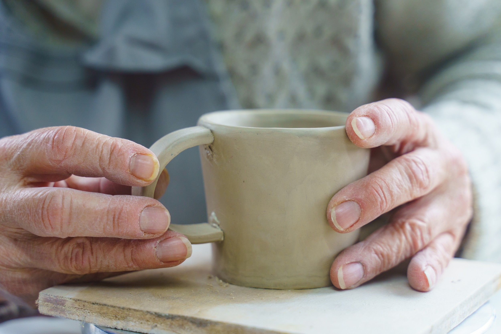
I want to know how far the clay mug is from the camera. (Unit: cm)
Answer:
24.3
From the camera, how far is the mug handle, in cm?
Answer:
24.2
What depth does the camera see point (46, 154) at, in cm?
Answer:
24.3
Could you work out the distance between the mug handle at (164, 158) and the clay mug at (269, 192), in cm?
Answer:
5.0
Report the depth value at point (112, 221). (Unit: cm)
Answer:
23.7
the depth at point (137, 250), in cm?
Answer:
24.9
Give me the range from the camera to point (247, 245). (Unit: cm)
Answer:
25.4
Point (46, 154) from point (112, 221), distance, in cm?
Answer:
4.4
